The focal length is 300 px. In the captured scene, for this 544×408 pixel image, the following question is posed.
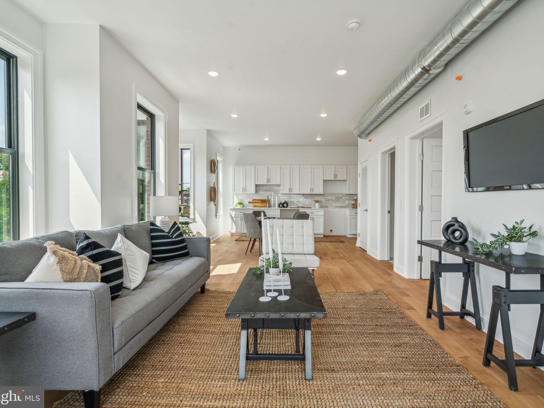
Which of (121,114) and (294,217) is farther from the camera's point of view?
(294,217)

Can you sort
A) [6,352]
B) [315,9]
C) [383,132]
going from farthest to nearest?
[383,132] > [315,9] > [6,352]

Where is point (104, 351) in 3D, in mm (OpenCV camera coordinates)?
(-863, 763, 1588)

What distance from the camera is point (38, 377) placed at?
1.55m

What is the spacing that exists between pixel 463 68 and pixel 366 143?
3457 mm

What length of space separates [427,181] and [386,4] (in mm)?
2407

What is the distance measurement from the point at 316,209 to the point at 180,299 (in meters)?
6.34

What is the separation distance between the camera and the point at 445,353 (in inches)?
83.4

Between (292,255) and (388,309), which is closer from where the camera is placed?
(388,309)

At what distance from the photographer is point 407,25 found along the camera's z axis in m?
2.71

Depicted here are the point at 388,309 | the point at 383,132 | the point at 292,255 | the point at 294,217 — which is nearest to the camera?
the point at 388,309

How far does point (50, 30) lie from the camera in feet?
9.47

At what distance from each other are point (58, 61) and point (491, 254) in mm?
3969

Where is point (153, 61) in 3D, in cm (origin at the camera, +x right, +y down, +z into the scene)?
(-139, -168, 359)

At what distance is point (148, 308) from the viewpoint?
206cm

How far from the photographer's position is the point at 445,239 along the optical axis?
2.82 metres

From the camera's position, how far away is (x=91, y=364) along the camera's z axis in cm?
154

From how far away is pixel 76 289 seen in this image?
4.99 ft

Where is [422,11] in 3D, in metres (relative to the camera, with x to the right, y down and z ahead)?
(1.28, -1.63, 2.51)

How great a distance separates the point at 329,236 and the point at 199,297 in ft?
19.8

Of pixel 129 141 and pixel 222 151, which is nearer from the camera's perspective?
pixel 129 141

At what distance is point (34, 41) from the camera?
276 cm

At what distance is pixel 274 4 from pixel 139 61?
196cm
